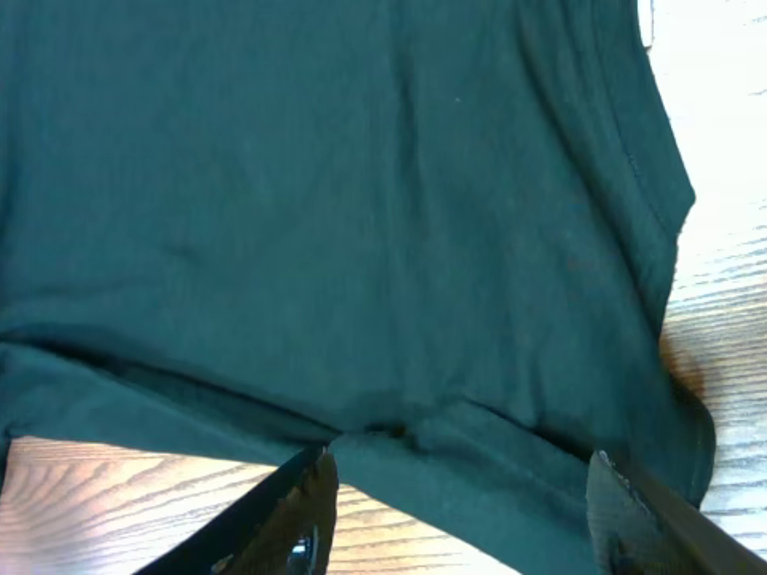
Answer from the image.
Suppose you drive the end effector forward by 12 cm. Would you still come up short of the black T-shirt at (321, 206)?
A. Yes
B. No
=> A. Yes
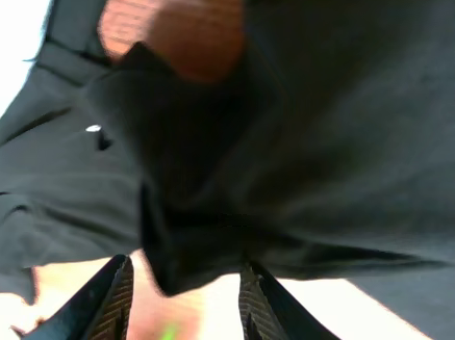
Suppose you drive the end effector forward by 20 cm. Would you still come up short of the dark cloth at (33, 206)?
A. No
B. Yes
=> A. No
